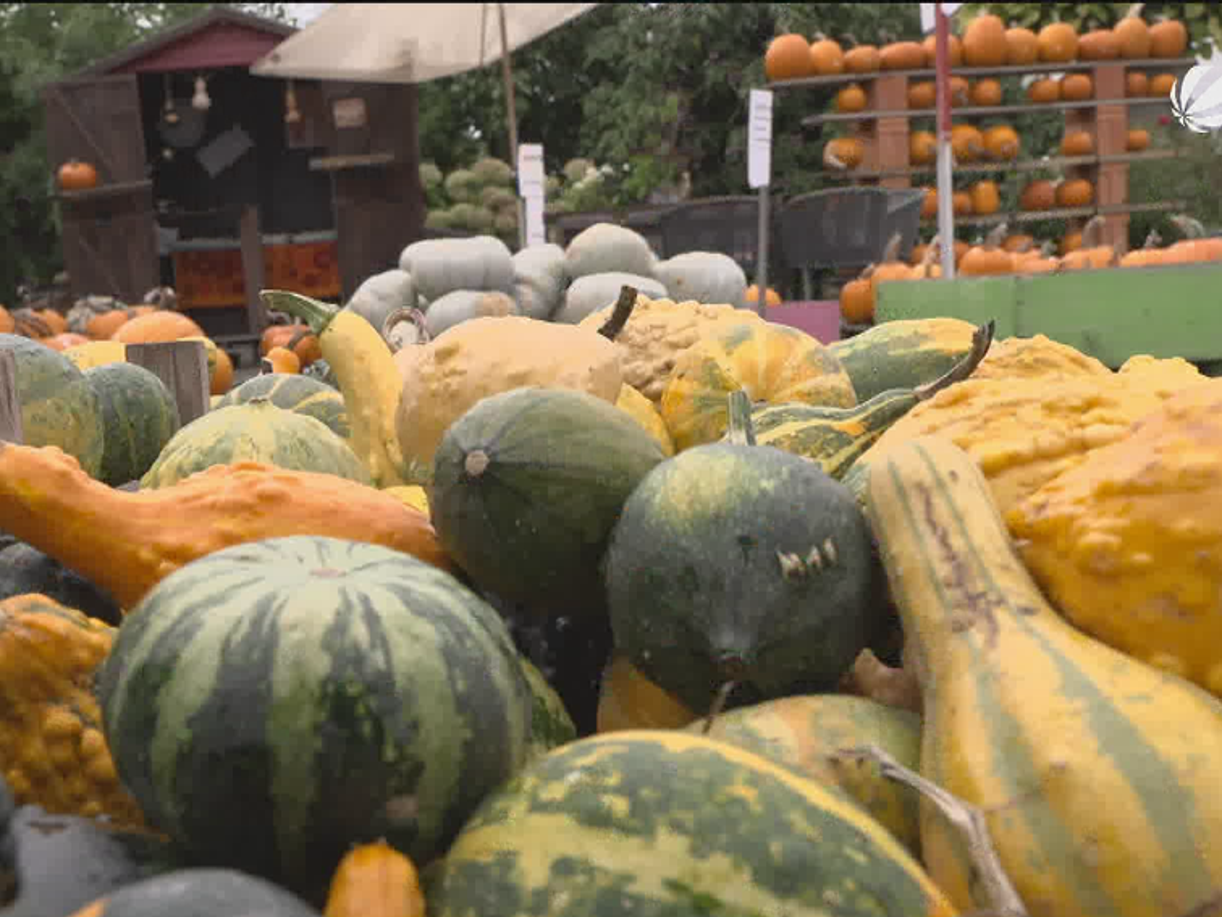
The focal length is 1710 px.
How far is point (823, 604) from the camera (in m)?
0.453
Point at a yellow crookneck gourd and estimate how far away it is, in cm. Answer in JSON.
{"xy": [1099, 793], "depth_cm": 37.1}
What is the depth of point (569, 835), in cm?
36.6
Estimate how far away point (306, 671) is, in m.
0.375
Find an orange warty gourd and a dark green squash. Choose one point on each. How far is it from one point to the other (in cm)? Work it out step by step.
Orange warty gourd: at (168, 511), depth ≈ 48.9 cm
Dark green squash: at (309, 707), depth ≈ 37.2 cm
Difference in the image plane ≈ 6.5 cm
Depth difference = 48.9 - 37.2 = 11.7 cm
Straight-line distance = √(difference in the image plane² + depth difference²) = √(6.5² + 11.7²) = 13.4 cm
